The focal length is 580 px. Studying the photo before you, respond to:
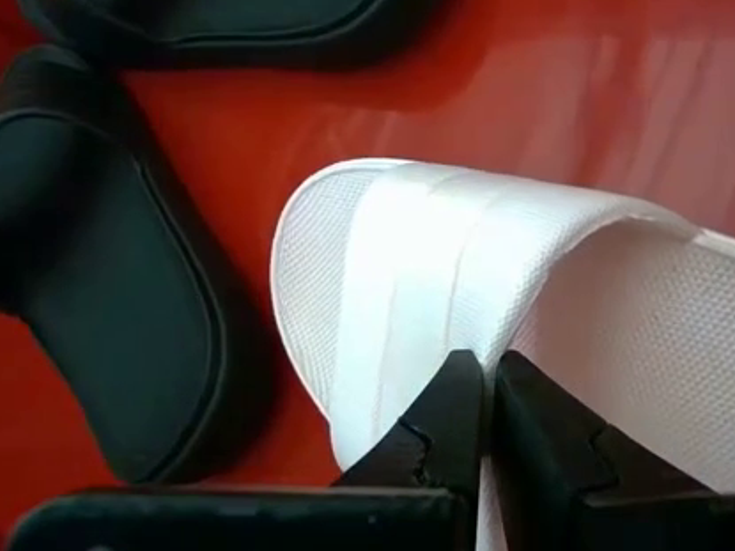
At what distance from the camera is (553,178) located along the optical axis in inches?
7.69

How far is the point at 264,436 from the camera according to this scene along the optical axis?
0.228 m

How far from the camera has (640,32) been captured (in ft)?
0.621

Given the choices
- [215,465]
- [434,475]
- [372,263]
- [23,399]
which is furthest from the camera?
[23,399]

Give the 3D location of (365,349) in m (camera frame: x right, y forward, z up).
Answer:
(0.000, 0.148, -0.019)

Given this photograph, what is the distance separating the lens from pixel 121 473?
0.224 m

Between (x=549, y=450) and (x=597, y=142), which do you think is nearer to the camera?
(x=549, y=450)

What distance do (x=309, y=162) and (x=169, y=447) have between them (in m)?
0.127

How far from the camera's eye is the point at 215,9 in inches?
10.51

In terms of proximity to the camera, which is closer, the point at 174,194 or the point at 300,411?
the point at 300,411

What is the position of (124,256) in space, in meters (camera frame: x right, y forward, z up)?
(-0.102, 0.256, 0.008)

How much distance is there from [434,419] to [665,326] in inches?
3.76

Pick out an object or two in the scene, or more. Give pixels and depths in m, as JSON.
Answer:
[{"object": "pink slide", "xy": [709, 381], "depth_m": 0.138}]

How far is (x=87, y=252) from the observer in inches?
10.52

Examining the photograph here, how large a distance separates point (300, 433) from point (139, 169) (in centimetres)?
13.8

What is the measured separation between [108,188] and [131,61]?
0.248ft

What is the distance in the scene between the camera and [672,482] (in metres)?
0.056

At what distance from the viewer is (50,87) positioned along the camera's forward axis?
268 mm
